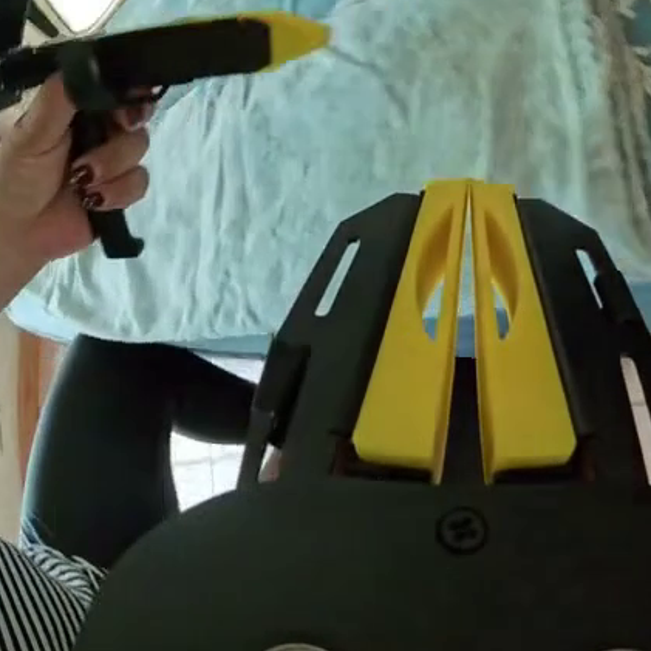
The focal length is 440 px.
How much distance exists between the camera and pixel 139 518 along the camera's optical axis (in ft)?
1.830

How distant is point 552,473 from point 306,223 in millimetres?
276

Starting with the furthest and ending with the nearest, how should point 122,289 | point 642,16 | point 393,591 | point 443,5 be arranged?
point 122,289 → point 443,5 → point 642,16 → point 393,591

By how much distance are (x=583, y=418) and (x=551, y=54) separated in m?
0.230

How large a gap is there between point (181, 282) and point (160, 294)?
4.7 centimetres

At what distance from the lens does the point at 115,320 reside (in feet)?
1.800

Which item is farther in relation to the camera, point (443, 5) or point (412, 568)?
point (443, 5)

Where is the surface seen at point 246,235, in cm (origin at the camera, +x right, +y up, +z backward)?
(-6.6, 7.0, -36.1)

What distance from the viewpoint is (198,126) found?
0.442 metres

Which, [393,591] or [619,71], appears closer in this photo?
[393,591]

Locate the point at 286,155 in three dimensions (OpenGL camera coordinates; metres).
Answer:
(-0.035, 0.131, -0.335)

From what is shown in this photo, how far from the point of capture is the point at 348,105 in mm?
294

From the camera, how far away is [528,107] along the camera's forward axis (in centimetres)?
20.3

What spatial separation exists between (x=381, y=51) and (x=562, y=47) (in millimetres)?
140

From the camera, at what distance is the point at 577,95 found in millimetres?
182

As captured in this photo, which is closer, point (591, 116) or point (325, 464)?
point (325, 464)

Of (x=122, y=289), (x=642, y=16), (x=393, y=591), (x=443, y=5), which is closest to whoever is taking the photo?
(x=393, y=591)

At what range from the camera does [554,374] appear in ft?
0.222

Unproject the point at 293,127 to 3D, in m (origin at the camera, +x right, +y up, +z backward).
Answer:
(-0.032, 0.153, -0.331)

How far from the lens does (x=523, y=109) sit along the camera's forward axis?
0.675 ft

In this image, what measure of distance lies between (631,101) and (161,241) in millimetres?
454

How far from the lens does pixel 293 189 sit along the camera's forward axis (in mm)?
327

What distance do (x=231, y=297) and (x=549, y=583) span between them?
0.350 metres
